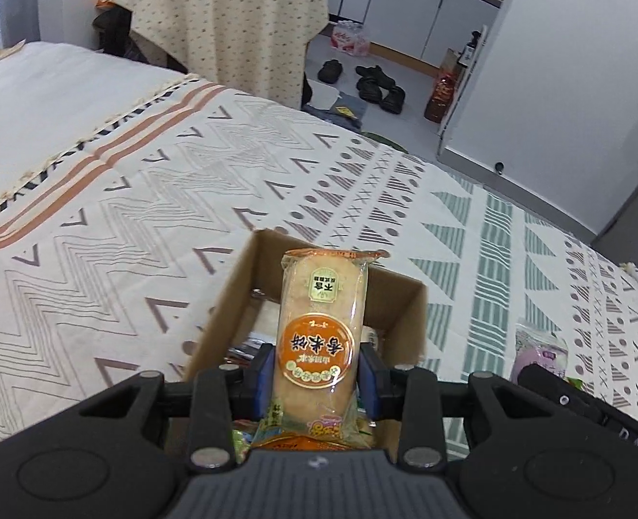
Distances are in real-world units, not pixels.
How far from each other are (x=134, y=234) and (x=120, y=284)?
7.3cm

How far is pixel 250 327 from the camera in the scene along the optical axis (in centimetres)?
32.5

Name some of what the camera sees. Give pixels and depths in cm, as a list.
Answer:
- mochi packet (542, 349): 18.4 cm
- rice cracker packet (321, 325): 13.6 cm
- patterned cover (126, 213): 40.6 cm
- open cardboard box (406, 325): 30.2 cm
- cloth-covered table (228, 13): 65.1 cm

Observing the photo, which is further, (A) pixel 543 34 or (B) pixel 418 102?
(B) pixel 418 102

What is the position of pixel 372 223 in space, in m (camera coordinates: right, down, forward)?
(0.073, -0.050, 0.490)

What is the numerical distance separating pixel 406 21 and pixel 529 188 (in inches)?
61.55

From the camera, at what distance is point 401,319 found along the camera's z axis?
0.318 m

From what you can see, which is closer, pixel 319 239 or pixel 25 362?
pixel 25 362

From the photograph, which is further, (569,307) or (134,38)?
(134,38)

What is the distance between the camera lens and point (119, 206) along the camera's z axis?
1.349 ft

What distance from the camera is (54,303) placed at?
0.301m

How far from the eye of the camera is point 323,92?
171.8 centimetres

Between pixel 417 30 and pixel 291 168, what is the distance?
2.315 metres

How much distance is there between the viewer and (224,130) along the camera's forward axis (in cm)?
56.7

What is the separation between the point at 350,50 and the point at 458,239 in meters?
2.189

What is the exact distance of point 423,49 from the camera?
2219mm

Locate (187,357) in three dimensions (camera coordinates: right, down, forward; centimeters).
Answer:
(-11.9, 8.8, 30.5)

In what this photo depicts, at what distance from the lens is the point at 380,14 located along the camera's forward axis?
7.107 feet
